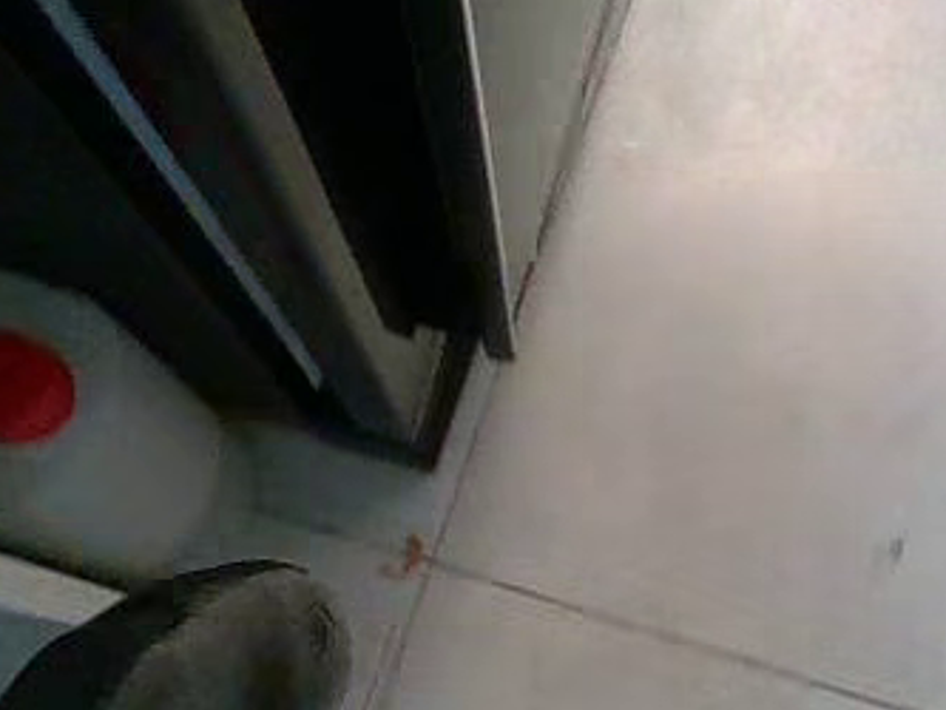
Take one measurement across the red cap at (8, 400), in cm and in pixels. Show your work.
Real size: about 4.4 cm
Endpoints: (8, 330), (8, 444)
Size in the image = 444 - 330 = 114 px
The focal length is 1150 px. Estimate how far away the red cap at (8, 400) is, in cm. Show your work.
Depth = focal length * real size / size in the image = 1150 * 4.4 / 114 = 44.4 cm
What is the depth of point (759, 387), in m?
0.679
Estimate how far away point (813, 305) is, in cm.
69.0
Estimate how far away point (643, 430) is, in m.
0.673
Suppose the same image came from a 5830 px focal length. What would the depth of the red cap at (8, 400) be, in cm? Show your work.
Depth = focal length * real size / size in the image = 5830 * 4.4 / 114 = 225.0 cm
